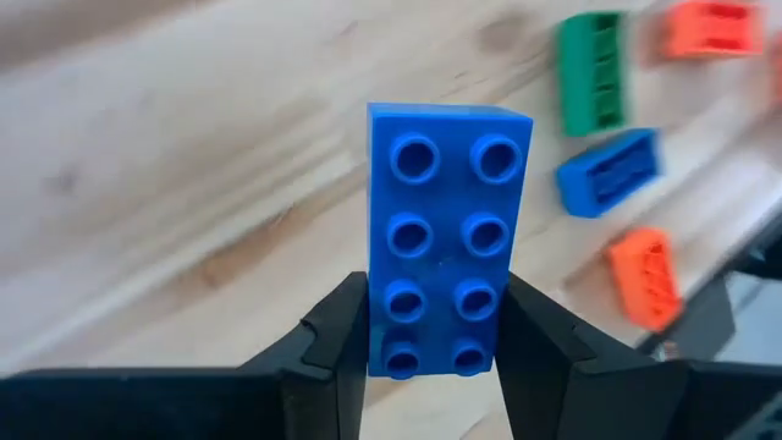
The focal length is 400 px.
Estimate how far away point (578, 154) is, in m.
0.244
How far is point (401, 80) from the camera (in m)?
0.190
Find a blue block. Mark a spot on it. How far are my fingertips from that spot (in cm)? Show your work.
Where the fingertips would meet: pixel (430, 292), depth: about 11.0 cm
Blue block: pixel (446, 254), depth: about 9.3 cm
Forward = object depth - fingertip depth = 9.3 - 11.0 = -1.7 cm
Right of the fingertips: about 0.2 cm
Down from the fingertips: about -1.2 cm
Straight-line distance = sqrt(forward^2 + right^2 + down^2) = sqrt((-1.7)^2 + 0.2^2 + (-1.2)^2) = 2.1 cm
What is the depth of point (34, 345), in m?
0.147
